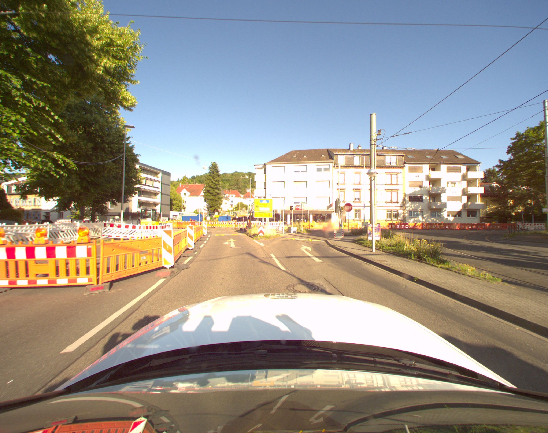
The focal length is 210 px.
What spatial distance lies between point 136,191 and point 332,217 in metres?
29.7

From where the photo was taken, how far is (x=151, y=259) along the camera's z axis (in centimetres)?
589

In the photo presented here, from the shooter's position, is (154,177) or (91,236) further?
(154,177)

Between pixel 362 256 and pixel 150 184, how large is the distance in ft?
179

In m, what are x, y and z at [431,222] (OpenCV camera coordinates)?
(28.27, 1.28, 37.64)

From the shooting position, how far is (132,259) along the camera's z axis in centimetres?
533

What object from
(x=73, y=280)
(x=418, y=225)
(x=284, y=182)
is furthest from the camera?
(x=284, y=182)

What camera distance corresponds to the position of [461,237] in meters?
19.9

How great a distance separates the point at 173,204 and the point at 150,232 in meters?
60.1

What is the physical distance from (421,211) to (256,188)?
31325 mm

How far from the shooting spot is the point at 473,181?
38717 millimetres

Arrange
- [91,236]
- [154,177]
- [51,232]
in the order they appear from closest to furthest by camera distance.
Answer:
[51,232] < [91,236] < [154,177]

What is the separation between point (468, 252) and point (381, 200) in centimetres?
2942

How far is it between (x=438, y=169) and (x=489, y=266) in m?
40.5

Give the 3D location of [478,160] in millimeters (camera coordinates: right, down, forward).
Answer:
(37468, -10094, 38349)

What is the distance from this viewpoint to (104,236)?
13.3 meters

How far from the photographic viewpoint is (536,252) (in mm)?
10538

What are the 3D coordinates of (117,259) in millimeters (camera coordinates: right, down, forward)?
(-3911, 1050, 4990)

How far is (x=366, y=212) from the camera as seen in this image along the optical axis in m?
37.7

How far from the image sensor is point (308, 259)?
26.3 feet

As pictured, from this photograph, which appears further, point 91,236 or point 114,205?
point 114,205

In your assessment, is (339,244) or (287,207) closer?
(339,244)

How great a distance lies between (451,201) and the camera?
124 feet
